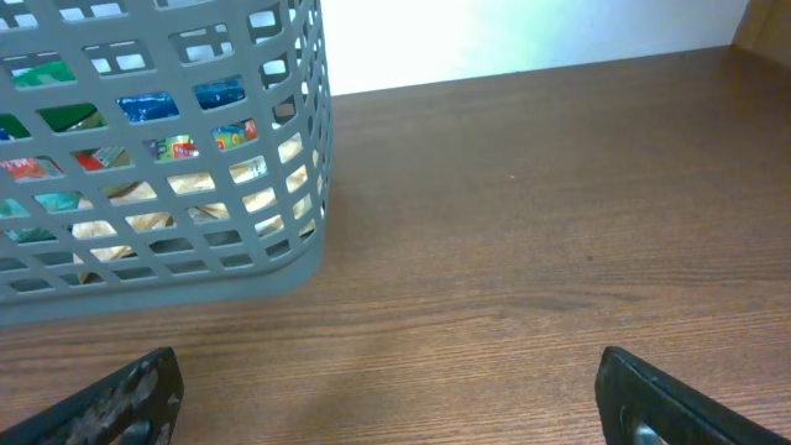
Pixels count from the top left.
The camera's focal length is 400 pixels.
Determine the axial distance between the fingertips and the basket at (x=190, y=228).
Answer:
153 millimetres
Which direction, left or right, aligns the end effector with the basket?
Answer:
left
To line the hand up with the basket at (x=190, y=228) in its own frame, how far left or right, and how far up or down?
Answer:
left 127 millimetres, down 37 millimetres
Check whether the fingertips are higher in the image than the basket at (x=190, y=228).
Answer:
no
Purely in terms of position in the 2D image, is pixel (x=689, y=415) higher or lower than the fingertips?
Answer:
lower
